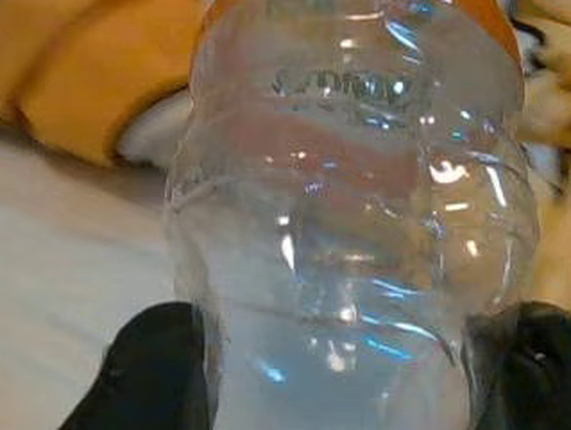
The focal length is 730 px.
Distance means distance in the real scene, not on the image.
The point at <212, 321> and the point at <188, 375> are thirteen millimetres apart.
The depth of the point at <149, 138> is two hundred eighty-five millimetres.
Checking the point at <385, 2> against the point at <188, 375>, the farther from the camera turns out to be the point at <385, 2>.
Along the camera's viewing axis, the point at <541, 318> is ninety-one millimetres out.
A string stretched from the point at <385, 2> to the point at <482, 92> would measure twenty millimetres.
distance from the point at <541, 318> to the point at <149, 138> is roughly two hundred sixteen millimetres
Seen from the camera, the point at <362, 206> lies at a depth of ninety-six millimetres.
